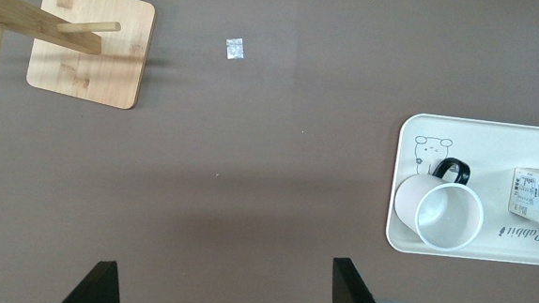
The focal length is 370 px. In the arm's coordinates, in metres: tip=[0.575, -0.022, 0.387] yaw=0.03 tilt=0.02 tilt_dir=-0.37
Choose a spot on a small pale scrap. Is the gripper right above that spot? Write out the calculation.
Small pale scrap: at (234, 44)
Spot straight below the gripper: (240, 146)
Error right in the image ≈ -0.005 m
Error up in the image ≈ 0.155 m
Image right, in the arm's axes = (cos(yaw), sin(yaw)) = (cos(0.03), sin(0.03)) = (1.000, 0.030)
Image up, in the arm's axes = (-sin(yaw), cos(yaw)) = (-0.030, 1.000)
Move = error right · image right + error up · image up = -0.005 · (1.000, 0.030) + 0.155 · (-0.030, 1.000) = (-0.010, 0.155) m
Goal = tip + move = (0.575, -0.022) + (-0.010, 0.155) = (0.565, 0.133) m
Distance to move = √((-0.010)² + 0.155²) = 0.155 m
Lined up (within 0.02 m)? 0.155 ≥ 0.02, so no
